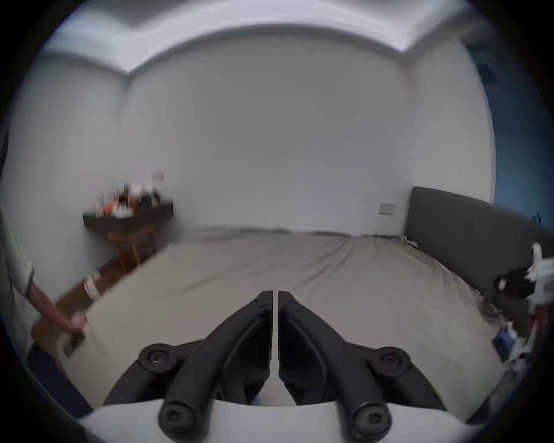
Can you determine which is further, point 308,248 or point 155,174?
point 155,174

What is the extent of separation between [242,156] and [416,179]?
62.62 inches

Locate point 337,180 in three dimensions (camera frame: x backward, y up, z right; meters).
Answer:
(-1.228, 0.337, 0.478)

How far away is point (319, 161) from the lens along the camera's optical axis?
1.199 meters

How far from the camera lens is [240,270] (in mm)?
802

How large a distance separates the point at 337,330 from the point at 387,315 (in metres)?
0.234

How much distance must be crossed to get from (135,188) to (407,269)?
7.077ft

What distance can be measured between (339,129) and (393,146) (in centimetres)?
51.3

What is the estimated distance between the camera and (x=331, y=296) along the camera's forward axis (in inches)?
24.56

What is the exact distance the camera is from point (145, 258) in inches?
47.32

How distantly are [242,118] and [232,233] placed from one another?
948 millimetres

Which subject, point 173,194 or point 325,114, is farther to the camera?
point 173,194

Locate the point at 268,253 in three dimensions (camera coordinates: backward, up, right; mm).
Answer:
(-999, -194, -54)

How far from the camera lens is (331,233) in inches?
53.46

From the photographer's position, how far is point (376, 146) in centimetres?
111.3

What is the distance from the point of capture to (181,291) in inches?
23.52

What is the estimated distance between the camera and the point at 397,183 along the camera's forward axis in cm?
118.0

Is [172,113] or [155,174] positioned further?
[155,174]

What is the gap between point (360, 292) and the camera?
0.633m

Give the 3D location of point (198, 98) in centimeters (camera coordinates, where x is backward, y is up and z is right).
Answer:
(-108.0, 110.5, -69.8)

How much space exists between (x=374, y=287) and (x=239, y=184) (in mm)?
1183
